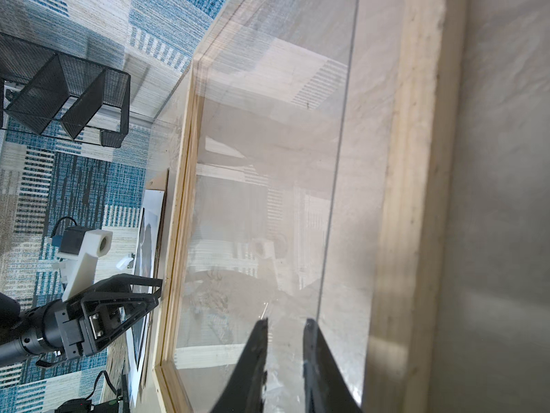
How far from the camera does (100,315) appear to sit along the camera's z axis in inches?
11.79

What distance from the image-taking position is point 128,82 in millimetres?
515

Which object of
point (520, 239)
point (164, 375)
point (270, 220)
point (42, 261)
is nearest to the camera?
point (520, 239)

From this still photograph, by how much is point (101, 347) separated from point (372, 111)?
0.38m

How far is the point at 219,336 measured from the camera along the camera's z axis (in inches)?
8.65

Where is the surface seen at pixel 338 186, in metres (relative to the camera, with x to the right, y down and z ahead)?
(0.034, -0.010, 0.124)

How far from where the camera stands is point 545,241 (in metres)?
0.06

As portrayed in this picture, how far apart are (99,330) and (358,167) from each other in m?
0.35

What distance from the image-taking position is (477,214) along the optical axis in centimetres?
7.5

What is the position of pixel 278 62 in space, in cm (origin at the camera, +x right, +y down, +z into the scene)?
(0.3, -10.9, 18.5)

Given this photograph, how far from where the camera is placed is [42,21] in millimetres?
450

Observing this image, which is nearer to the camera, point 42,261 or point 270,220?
point 270,220

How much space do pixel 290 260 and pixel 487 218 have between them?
0.10m

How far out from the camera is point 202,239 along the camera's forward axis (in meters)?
0.28

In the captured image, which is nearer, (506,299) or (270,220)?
(506,299)

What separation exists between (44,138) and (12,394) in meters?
0.73

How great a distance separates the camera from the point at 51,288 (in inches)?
30.45
